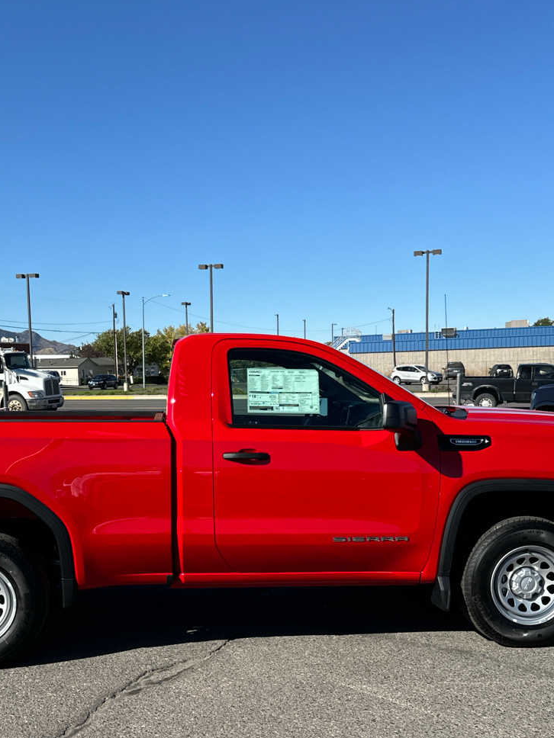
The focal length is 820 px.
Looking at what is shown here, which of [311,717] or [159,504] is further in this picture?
[159,504]

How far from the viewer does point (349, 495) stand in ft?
16.1

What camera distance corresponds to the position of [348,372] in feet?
16.9

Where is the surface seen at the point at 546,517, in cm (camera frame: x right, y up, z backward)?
(178, -99, -547)

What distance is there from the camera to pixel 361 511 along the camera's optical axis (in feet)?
16.1

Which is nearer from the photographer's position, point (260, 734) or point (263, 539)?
point (260, 734)

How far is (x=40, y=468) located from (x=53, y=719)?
141 cm

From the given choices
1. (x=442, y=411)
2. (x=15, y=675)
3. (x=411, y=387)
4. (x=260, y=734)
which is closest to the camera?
(x=260, y=734)

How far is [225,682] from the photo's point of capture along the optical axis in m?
4.45

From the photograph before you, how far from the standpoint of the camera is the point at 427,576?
5.06m

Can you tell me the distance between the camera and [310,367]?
5.14m

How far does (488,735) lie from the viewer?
12.5 ft

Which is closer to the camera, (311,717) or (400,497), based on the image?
(311,717)

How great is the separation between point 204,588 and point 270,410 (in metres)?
1.75

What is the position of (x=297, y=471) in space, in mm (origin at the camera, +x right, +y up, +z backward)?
(123, -613, -4848)

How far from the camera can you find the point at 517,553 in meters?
5.13

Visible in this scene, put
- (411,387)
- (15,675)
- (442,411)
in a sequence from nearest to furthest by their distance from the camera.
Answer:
(15,675), (442,411), (411,387)

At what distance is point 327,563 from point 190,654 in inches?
40.4

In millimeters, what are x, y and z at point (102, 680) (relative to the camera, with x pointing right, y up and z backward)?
(-983, -1762, -4468)

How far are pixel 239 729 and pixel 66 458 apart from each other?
1815 millimetres

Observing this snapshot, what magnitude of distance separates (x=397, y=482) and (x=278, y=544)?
0.81 m

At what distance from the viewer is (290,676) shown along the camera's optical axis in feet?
15.0

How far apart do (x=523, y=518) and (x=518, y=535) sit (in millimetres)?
124
